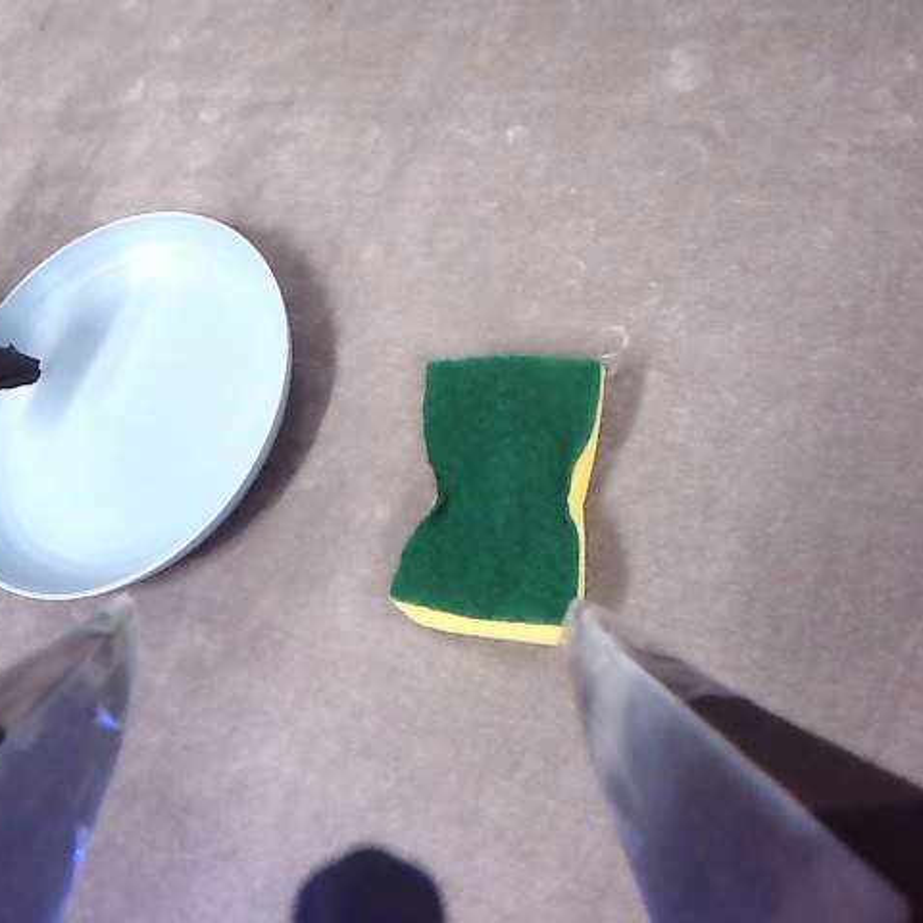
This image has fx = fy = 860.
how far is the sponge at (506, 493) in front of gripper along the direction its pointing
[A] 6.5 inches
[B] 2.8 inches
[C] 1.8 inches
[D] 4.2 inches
[A] 6.5 inches
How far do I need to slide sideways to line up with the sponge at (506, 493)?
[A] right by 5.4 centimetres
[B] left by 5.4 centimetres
[A] right by 5.4 centimetres
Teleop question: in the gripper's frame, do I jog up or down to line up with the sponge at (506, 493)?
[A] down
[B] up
[A] down
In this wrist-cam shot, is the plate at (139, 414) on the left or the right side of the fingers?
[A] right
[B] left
[B] left
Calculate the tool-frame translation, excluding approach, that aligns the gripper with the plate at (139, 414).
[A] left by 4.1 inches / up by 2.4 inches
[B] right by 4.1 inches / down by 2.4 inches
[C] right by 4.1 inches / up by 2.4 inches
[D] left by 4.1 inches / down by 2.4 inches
[D] left by 4.1 inches / down by 2.4 inches
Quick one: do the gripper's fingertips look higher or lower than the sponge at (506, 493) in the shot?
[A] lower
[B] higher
[A] lower
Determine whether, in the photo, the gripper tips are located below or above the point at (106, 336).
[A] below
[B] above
[A] below
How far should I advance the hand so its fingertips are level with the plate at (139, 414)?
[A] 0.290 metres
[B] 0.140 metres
[A] 0.290 metres
